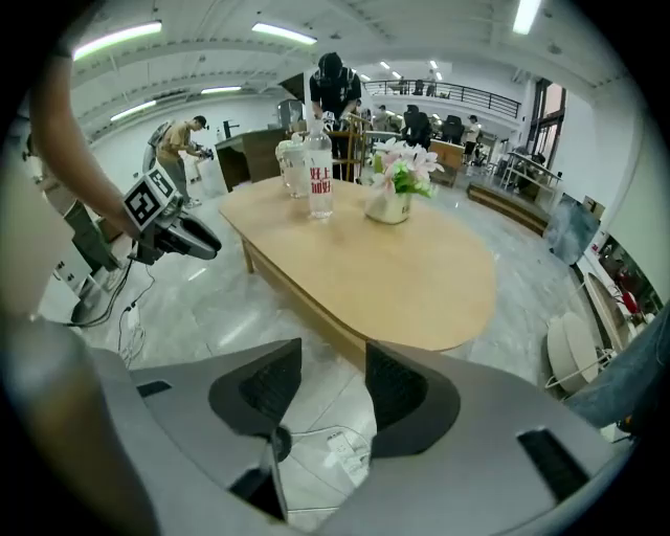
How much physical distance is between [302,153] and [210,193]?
10.254 feet

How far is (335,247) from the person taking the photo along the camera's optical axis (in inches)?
11.91

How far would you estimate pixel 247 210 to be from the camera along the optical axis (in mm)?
456

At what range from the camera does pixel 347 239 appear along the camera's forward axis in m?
0.323

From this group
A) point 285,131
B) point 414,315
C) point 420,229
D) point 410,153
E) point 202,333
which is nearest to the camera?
point 414,315

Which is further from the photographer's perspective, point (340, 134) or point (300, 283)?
point (340, 134)

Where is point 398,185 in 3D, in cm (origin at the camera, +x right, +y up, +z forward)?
(13.8, 17.1, 30.5)

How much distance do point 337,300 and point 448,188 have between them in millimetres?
3131

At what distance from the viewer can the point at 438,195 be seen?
6.330 ft

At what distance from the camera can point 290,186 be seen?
19.85 inches

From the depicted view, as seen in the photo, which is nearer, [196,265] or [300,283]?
[300,283]

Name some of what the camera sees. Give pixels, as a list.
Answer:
- white power strip (341,449)

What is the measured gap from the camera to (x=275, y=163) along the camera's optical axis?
126.8 centimetres

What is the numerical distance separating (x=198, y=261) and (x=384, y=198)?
1259 millimetres

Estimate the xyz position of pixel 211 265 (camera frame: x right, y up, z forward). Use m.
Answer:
(-0.823, 0.001, 0.918)

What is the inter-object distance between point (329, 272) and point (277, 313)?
1.793 ft

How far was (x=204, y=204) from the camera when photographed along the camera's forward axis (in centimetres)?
191.7

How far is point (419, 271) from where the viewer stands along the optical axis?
25.4 cm
